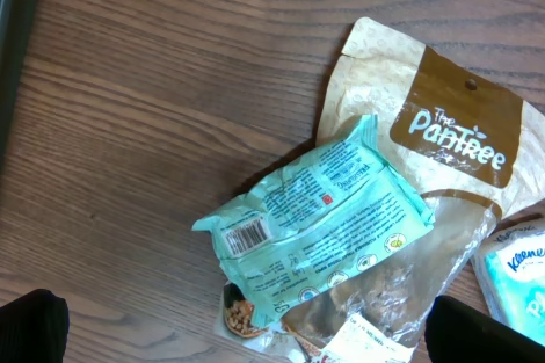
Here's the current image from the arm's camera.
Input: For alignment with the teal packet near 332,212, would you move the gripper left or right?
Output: right
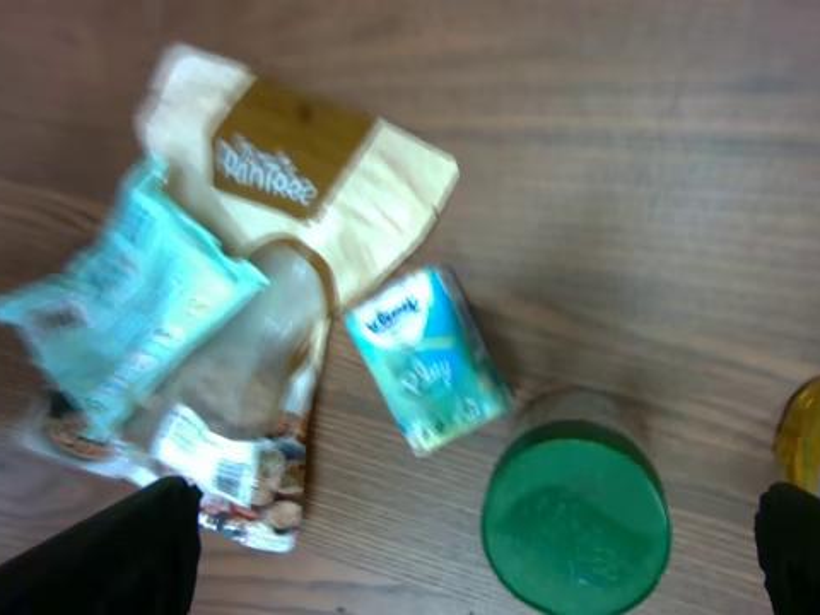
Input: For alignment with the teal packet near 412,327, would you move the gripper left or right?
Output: left
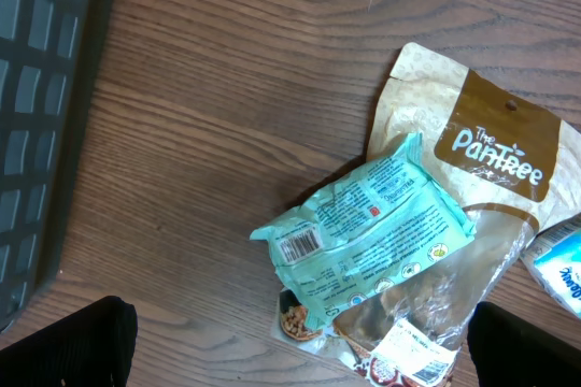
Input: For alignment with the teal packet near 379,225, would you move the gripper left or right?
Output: right
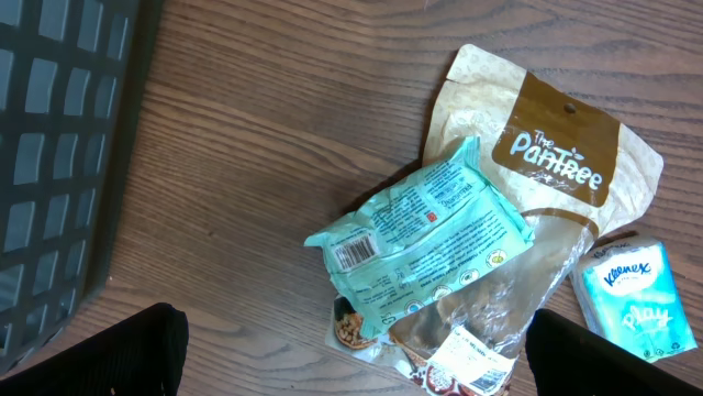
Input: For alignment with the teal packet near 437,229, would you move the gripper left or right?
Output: right
